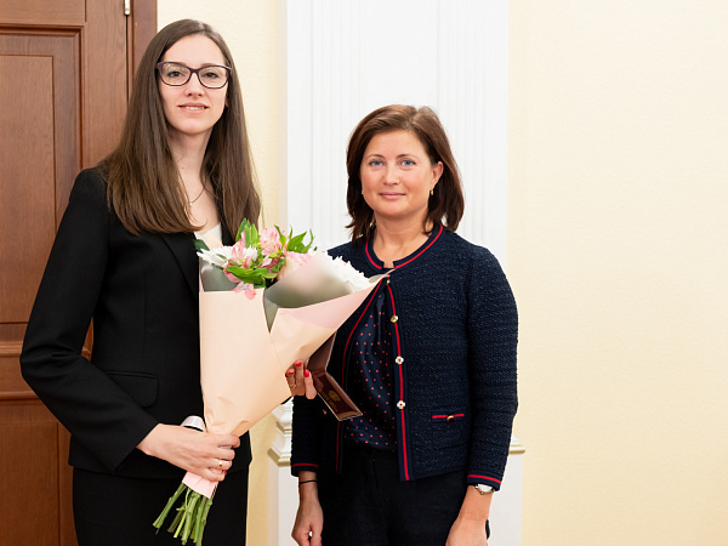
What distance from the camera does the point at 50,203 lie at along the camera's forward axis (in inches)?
89.2

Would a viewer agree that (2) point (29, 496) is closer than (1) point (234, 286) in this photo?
No

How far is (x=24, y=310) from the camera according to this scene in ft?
7.38

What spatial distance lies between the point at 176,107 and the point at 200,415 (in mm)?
613

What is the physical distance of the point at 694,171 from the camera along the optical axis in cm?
270

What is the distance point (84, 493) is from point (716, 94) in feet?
7.69

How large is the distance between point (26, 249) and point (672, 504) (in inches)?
89.8

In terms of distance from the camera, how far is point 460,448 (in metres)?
1.63

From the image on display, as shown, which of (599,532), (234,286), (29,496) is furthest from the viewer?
(599,532)

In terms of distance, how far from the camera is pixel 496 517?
7.84ft

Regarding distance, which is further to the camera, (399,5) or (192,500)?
(399,5)

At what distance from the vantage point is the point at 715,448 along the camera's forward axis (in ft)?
9.13

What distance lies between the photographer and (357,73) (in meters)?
2.28

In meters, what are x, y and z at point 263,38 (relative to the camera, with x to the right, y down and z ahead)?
(-0.30, -0.70, 2.33)

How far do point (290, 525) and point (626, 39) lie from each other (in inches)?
73.5

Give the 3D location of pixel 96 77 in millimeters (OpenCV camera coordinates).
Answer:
(-783, -574, 2264)

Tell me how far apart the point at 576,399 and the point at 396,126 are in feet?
4.55

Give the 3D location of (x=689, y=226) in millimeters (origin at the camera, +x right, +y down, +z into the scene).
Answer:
(1095, -157, 2712)

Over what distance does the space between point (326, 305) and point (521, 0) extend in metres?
1.60

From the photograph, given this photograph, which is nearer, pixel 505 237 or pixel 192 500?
pixel 192 500

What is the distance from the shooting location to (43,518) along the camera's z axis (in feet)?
7.57

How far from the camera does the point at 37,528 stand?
7.56ft

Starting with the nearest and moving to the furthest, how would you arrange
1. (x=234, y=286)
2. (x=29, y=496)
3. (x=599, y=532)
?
(x=234, y=286) < (x=29, y=496) < (x=599, y=532)
